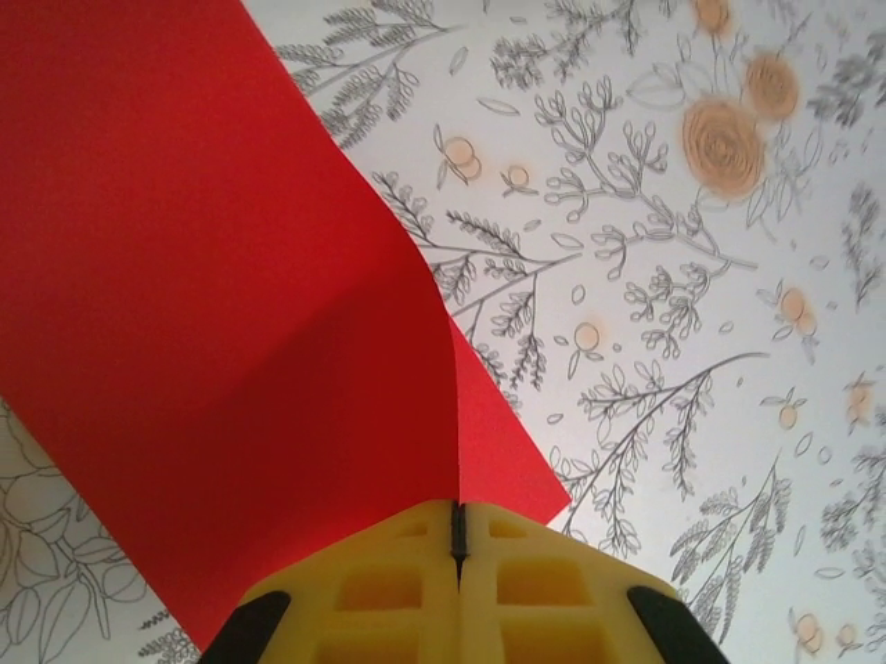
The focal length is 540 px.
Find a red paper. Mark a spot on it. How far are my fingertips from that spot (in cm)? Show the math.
Where the fingertips would meet: at (458, 530), depth ≈ 9.4 cm
Red paper: at (236, 358), depth ≈ 13.4 cm
Ahead = object depth - fingertip depth = 13.4 - 9.4 = 4.0 cm
Right of the fingertips ≈ -5.4 cm
Down from the fingertips ≈ -2.8 cm
Straight-line distance = sqrt(ahead^2 + right^2 + down^2) = sqrt(4.0^2 + (-5.4)^2 + (-2.8)^2) = 7.3 cm
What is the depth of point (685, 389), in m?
0.18
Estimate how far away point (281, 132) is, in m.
0.14
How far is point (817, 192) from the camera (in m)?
0.22
